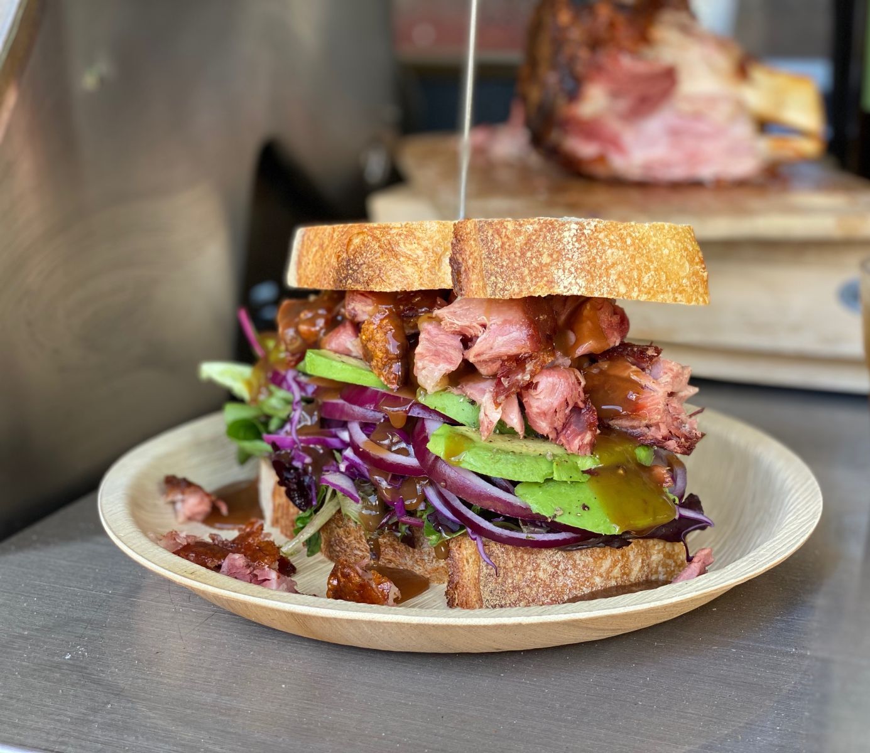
Prompt: What's the camera depth reading for the sandwich at (476,410), in centimeters? Round it.
Response: 44 centimeters

Prompt: What's the distance to the pulled pork meat at (526,363) from the camera position, in centimeters? Round it.
Response: 44 centimeters

Prompt: Need the farther of pixel (57,455) and the avocado slice at (508,455) from the camera.
Response: pixel (57,455)

Prompt: What's the depth to the toasted bread slice at (506,259), in centimeters? Round it.
Response: 43 centimeters

Prompt: Calculate the distance from the pulled pork meat at (526,363) to the bottom bread slice at (555,572). (Unit: centimeters) Round it.
Response: 7 centimeters

Prompt: Guess how far the bottom bread slice at (555,572) is from the lens. (Unit: centimeters) Round it.
Response: 45 centimeters

Prompt: How far is the sandwich at (476,410) away from the toasted bread slice at (506,259), in centimeters? Round it.
Response: 5 centimeters

Prompt: Depth reading at pixel (117,582), in centimeters? Round it.
Response: 48 centimeters

